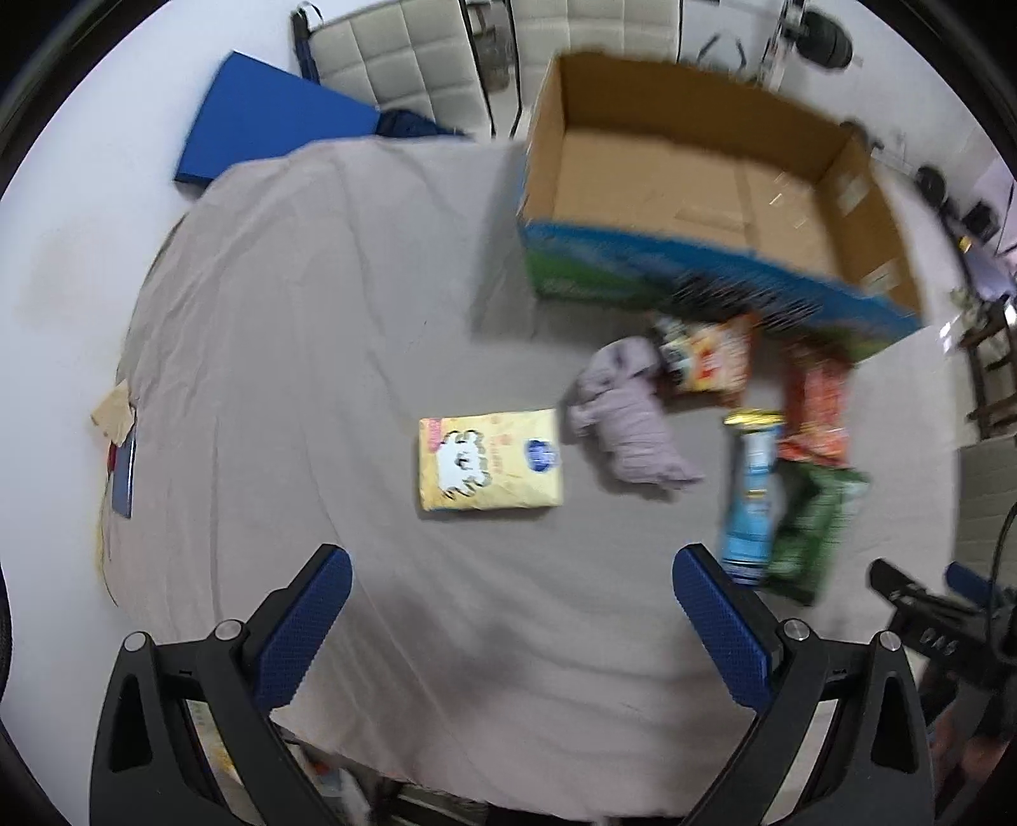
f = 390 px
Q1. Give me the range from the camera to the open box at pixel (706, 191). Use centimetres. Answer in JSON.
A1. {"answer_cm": 29.6}

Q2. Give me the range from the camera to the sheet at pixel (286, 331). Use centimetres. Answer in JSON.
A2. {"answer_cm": 33.2}

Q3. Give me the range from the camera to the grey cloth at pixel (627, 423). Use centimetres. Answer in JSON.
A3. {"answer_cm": 25.9}

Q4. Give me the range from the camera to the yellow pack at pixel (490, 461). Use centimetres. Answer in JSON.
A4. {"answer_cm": 26.5}

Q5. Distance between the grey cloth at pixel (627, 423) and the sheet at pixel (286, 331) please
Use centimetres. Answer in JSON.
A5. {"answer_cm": 32.3}

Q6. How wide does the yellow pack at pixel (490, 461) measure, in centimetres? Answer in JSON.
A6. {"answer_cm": 6.6}

